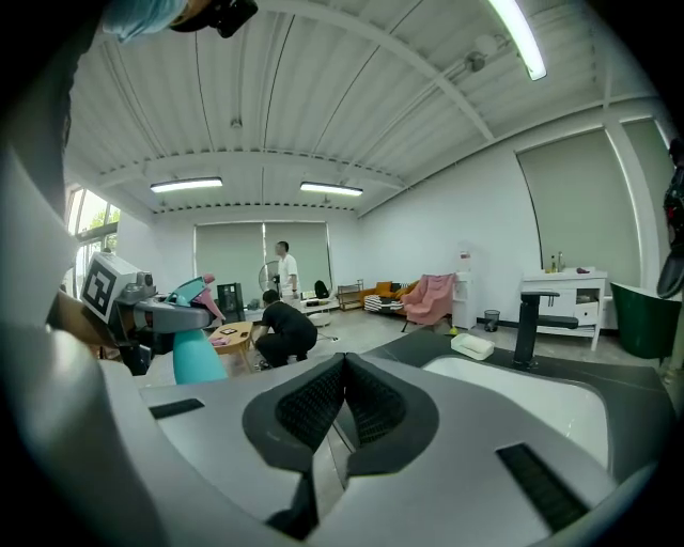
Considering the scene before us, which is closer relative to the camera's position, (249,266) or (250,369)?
(250,369)

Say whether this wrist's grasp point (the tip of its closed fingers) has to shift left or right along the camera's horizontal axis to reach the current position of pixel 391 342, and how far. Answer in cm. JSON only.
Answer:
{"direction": "right", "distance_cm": 18.9}

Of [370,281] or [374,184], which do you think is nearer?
[374,184]

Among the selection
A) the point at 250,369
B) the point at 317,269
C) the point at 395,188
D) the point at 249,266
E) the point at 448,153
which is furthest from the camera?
the point at 317,269

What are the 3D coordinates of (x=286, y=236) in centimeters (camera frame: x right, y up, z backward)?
(-154.6, 101.2, -414.1)

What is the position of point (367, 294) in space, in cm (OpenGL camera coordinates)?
(61.0, -54.4, -430.0)

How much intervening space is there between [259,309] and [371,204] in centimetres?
401.1

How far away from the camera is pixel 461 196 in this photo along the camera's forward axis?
89.39 inches

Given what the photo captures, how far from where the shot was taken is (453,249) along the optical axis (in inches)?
100.01

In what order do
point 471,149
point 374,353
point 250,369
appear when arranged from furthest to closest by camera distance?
point 471,149
point 250,369
point 374,353

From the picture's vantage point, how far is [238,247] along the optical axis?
3.627m

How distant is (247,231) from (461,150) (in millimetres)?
4863

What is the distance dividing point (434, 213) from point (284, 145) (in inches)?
111.65

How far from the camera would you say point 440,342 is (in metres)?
0.515

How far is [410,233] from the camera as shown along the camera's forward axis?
3354mm

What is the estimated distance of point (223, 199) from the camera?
2996 mm

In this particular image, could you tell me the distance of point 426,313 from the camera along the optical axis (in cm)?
200.3

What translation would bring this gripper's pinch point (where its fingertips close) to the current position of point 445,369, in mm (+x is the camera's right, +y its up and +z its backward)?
(295, -220, -273)

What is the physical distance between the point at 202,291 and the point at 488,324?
2.913 meters

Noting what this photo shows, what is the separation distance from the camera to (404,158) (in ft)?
8.010

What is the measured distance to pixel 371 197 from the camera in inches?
159.33

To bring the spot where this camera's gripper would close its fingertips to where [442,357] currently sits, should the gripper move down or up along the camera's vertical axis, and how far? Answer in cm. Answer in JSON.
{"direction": "down", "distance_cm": 20.8}

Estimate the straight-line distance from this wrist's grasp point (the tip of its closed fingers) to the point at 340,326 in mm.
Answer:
3207

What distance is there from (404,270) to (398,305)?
97.7 centimetres

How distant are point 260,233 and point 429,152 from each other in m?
4.140

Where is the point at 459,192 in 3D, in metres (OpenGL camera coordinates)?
(1.997, 1.422, -2.294)

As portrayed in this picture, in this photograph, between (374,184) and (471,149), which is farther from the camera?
(374,184)
